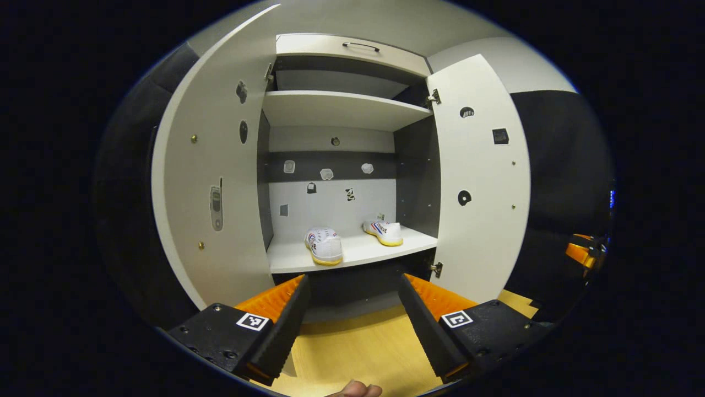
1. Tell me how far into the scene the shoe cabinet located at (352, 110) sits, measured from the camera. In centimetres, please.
44.6
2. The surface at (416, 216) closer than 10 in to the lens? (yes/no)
no
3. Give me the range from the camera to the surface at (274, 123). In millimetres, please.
486
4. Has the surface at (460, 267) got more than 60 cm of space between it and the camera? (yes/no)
no
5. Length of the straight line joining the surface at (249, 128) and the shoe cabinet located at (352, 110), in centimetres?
32.1
